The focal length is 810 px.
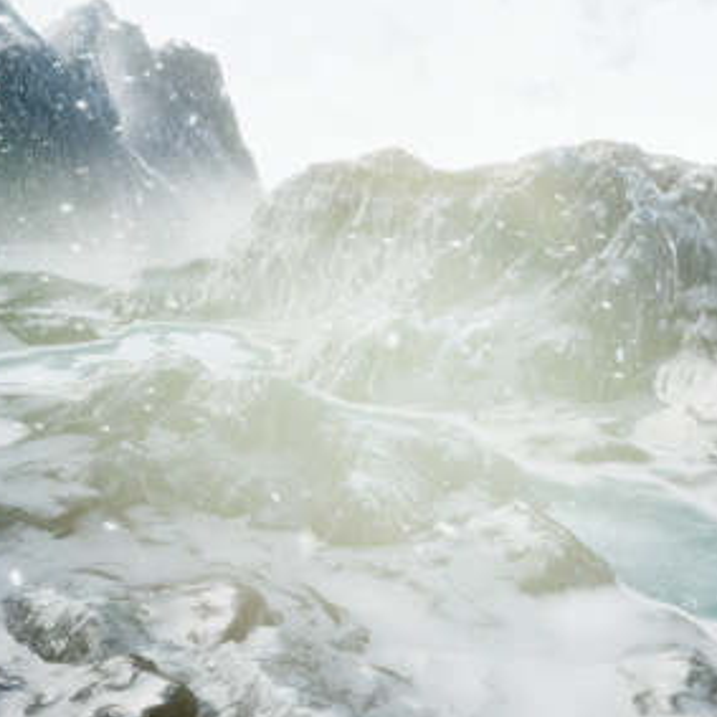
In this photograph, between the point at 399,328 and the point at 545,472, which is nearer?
the point at 545,472

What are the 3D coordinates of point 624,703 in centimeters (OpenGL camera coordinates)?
(175, -218, -563)

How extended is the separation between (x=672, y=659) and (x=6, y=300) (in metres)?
18.9

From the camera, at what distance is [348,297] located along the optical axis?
21.4 m

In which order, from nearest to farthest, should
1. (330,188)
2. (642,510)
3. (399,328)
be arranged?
(642,510) < (399,328) < (330,188)

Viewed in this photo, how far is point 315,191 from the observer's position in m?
23.5

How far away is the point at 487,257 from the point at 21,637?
46.5 feet

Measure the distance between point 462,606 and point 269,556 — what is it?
67.0 inches

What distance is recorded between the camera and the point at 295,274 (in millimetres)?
22236

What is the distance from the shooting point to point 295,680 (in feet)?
16.9

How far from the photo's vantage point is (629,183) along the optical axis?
1912 centimetres

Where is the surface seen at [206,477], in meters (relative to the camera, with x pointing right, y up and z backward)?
(-1.44, -1.08, -8.35)

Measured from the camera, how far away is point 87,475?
7.97 meters

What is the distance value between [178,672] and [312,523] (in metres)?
2.99

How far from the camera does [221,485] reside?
27.3 feet

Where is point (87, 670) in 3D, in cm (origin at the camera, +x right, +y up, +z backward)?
(-152, -172, -514)

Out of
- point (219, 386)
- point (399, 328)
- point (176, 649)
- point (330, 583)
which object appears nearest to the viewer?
point (176, 649)

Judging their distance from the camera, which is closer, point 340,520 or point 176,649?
point 176,649

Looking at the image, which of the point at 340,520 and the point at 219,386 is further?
the point at 219,386

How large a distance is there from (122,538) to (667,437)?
28.6 ft

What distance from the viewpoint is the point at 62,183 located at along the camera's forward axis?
40.1m

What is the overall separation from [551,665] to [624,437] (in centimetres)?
716

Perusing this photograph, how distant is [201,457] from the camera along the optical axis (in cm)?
857
